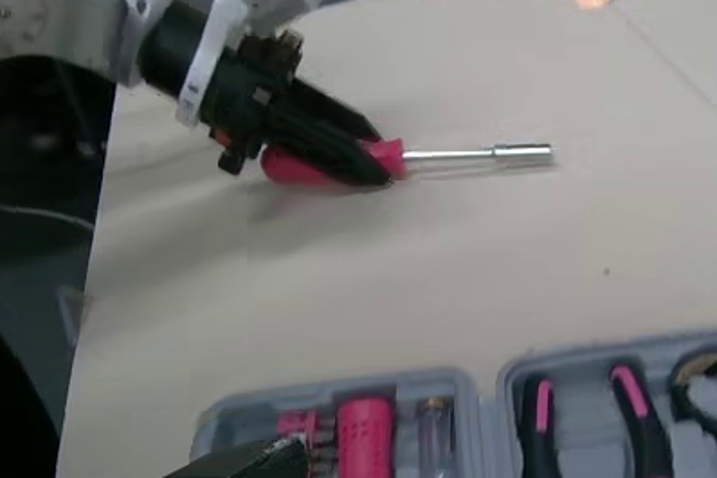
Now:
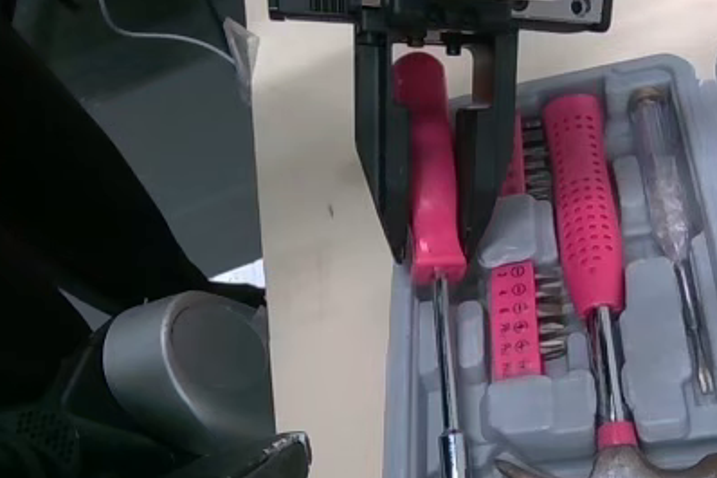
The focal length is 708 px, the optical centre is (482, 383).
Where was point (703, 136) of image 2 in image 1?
[475, 457]
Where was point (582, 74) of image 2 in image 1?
[376, 378]
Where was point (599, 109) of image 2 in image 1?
[387, 414]
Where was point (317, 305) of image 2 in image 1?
out of view
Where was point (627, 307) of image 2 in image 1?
out of view
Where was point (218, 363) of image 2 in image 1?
out of view
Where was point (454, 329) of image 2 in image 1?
out of view
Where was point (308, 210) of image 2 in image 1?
out of view
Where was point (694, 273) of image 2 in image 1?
out of view
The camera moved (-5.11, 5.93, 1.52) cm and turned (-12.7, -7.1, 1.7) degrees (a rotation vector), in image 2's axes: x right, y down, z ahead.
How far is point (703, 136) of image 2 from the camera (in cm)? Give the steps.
Same point in image 1: (475, 457)
Lens distortion: small
Corrected for the turn = (475, 457) rotated by (12.7, 7.1, -1.7) degrees = (563, 298)
Disparity in y = 298 - 136 = 162 px
Pixels from centre = 298 - 383 = -85 px
Depth = (focal length * move down - pixels from centre * move ahead) / disparity = (708 * 5.93 - (-85) * 1.52) / 162 = (4198.44 - (-129.2)) / 162 = 4327.64 / 162 = 26.7 cm
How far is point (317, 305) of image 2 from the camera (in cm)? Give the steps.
Same point in image 1: out of view, so can't triangulate
Depth ≈ 30.2 cm
